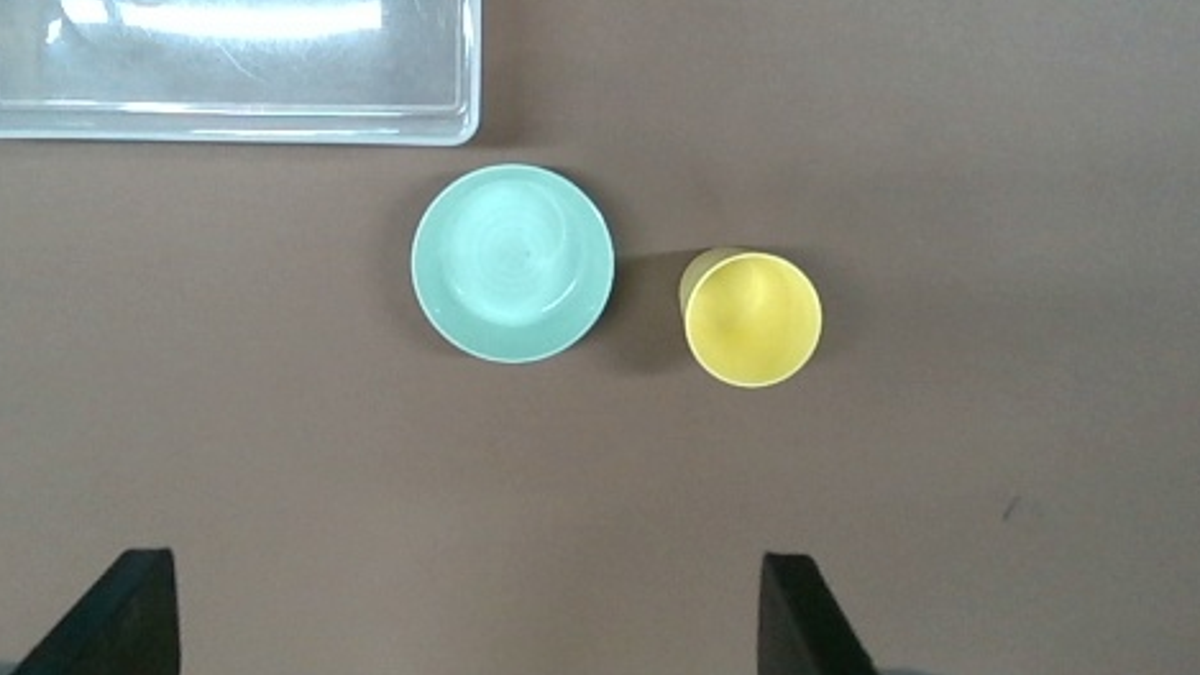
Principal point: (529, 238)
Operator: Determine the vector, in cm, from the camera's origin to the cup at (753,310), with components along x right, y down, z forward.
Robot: 13.3, 4.3, 59.0
